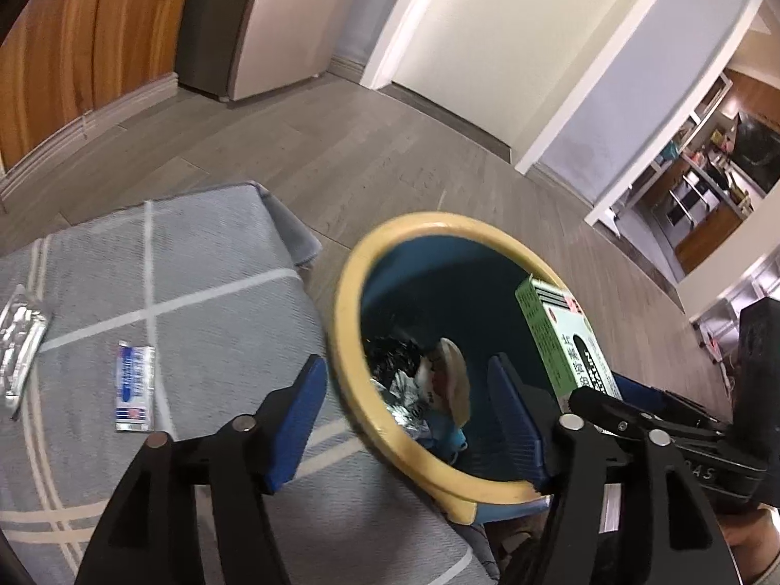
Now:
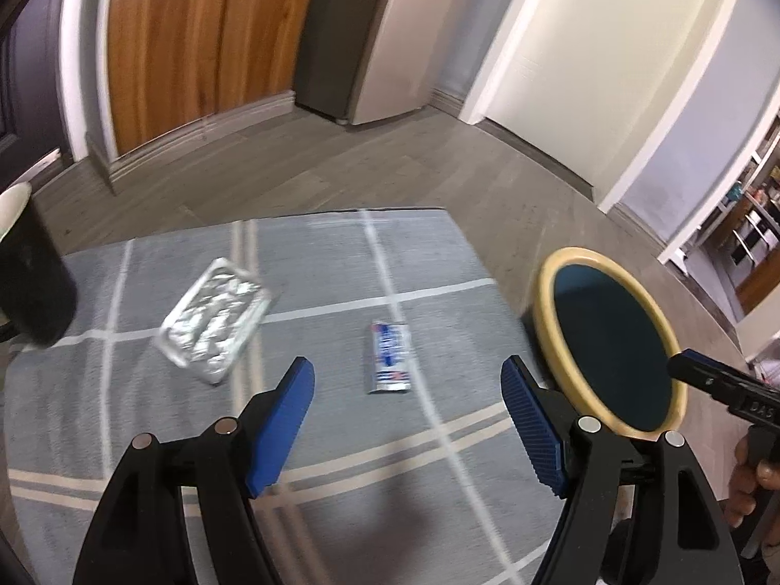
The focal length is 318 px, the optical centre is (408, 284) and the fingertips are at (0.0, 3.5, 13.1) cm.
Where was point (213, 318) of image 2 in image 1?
[6, 352]
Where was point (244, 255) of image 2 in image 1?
[36, 277]
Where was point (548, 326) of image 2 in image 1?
[341, 329]
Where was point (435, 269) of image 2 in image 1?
[210, 265]
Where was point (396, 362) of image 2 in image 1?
[134, 397]
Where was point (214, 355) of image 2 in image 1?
[8, 389]
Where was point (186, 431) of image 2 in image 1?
out of view
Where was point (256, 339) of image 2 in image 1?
[34, 371]
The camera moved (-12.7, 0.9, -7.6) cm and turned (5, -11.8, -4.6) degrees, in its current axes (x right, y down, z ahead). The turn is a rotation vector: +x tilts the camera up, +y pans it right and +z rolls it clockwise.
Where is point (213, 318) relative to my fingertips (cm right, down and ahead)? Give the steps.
Same point in image 1: (6, 352)
Lens distortion: too large to triangulate
Depth by eye ≈ 19.9 cm
Right of the camera ≈ -14.1 cm
Down from the camera ≈ 2.5 cm
Offset = (right, down, depth) - fingertips = (-14.1, 2.5, 19.9) - (0.0, 3.5, 13.1) = (-14.1, -1.0, 6.8) cm
Is that point where the fingertips would close? no
